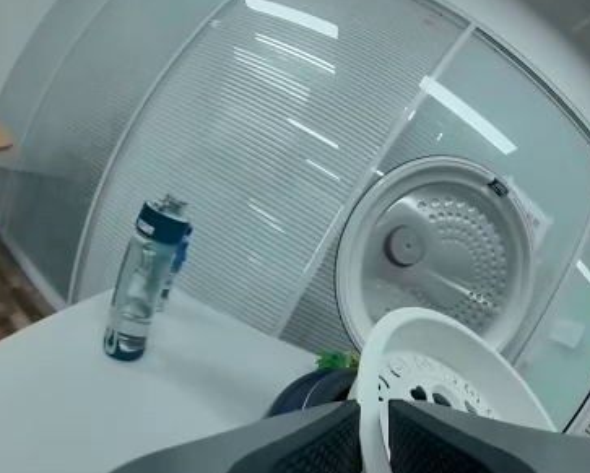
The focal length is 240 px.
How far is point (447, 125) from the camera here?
877 mm

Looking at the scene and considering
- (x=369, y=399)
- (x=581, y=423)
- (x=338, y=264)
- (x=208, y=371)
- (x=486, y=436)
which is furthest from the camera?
(x=581, y=423)

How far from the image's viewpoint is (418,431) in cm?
6.4

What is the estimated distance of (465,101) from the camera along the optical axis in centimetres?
86.6

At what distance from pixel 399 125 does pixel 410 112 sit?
8.1 centimetres

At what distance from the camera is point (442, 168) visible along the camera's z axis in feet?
0.790

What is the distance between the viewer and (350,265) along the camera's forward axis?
248mm

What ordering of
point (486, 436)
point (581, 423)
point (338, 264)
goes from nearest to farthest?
1. point (486, 436)
2. point (338, 264)
3. point (581, 423)

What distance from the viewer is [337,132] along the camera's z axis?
0.949 meters

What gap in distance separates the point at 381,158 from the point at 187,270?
88.9 cm

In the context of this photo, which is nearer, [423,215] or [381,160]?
[423,215]

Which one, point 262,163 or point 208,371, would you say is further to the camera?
point 262,163

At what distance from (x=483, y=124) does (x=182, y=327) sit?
1294mm

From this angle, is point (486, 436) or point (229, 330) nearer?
point (486, 436)

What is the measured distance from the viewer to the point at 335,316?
0.935m

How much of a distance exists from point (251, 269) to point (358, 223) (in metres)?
0.791

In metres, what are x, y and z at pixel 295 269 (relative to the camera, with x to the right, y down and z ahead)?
(-0.002, 0.124, 0.961)

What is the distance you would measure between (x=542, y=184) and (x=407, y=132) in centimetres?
70.3

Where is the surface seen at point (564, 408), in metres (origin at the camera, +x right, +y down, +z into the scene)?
(1.725, 1.129, 0.733)

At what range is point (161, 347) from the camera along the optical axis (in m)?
0.422

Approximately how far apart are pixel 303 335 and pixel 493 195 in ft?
2.864

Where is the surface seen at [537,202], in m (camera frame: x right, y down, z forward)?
(1.070, -0.211, 0.784)

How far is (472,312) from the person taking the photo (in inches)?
9.60
